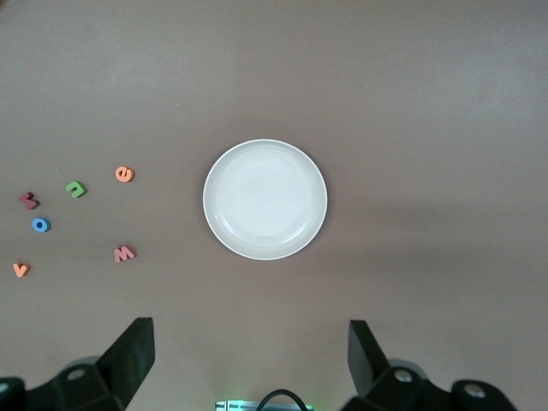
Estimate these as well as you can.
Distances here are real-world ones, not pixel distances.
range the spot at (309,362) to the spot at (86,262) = 17.7 inches
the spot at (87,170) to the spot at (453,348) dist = 28.6 inches
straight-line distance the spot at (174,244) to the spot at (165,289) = 3.6 inches
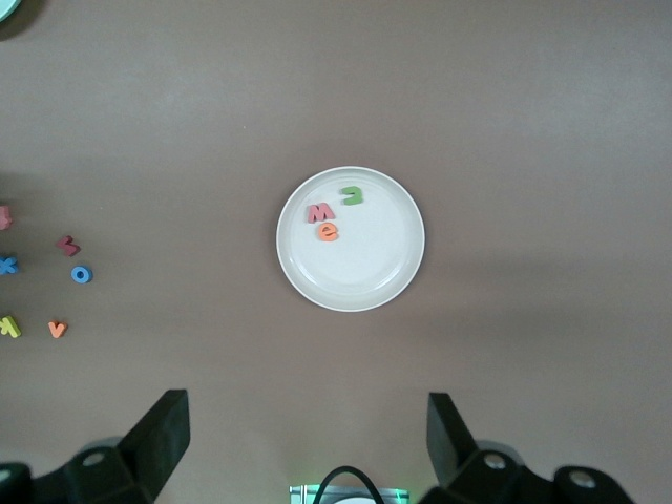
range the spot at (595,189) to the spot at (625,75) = 5.7 inches
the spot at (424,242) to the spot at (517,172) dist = 6.0 inches
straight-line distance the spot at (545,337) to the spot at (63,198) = 28.3 inches
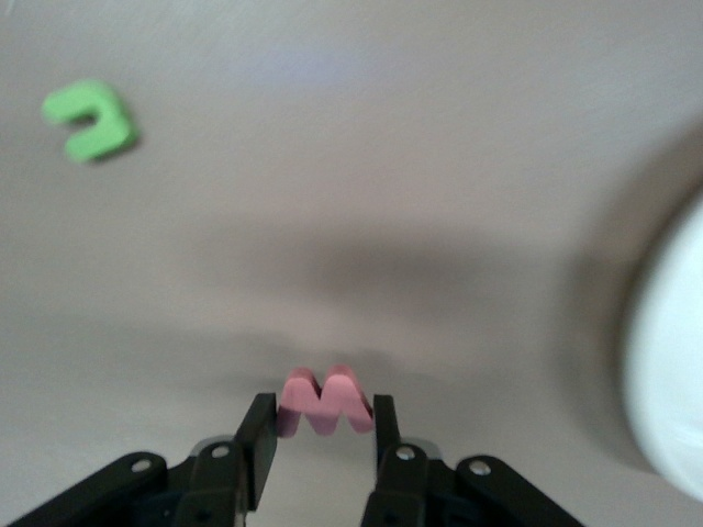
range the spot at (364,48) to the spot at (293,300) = 4.1 inches
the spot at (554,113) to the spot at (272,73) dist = 4.4 inches
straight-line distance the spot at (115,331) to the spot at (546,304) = 7.6 inches
